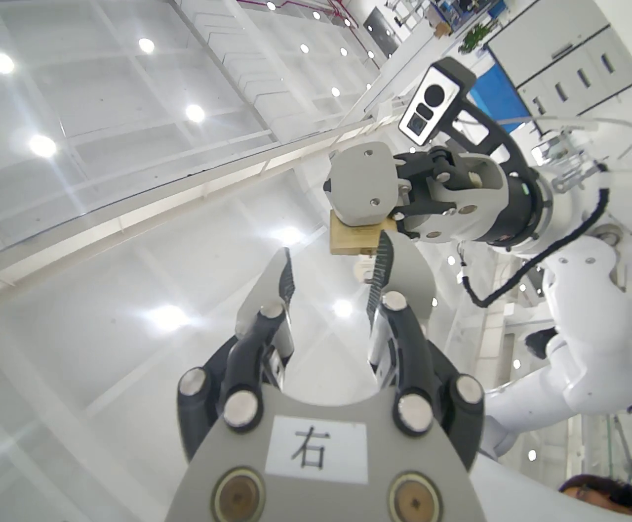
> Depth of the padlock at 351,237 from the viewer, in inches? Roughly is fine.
Close to 7 inches.
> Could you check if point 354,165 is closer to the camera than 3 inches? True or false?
False.
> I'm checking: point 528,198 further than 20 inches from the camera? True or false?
False.
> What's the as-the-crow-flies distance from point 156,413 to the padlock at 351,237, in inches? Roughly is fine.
Just about 105 inches.
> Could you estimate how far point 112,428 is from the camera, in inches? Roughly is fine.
It's 66 inches away.
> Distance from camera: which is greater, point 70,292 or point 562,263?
Farther: point 70,292
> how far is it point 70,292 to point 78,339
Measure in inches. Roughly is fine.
Close to 16 inches.
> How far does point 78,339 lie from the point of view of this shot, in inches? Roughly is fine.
Approximately 70 inches.
